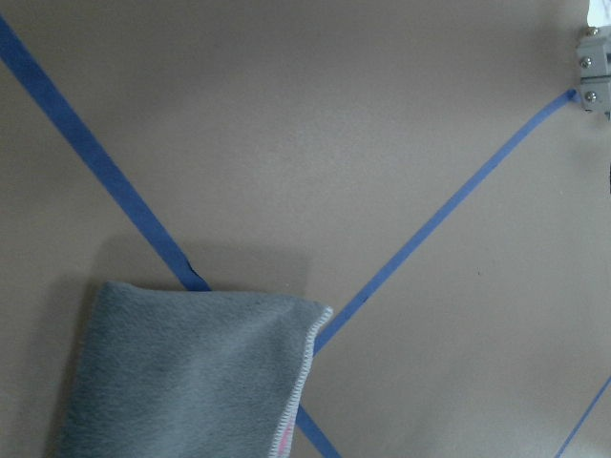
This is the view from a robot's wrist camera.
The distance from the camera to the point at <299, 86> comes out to 0.246 m.
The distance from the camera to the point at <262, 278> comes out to 0.257 m.
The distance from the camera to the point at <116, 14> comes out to 0.192 m.
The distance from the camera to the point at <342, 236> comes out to 0.283 m.
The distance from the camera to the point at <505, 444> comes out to 0.445 m.
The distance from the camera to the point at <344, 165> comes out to 0.273 m.
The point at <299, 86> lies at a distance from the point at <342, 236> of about 0.095 m.
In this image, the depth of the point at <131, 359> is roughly 0.200 m.
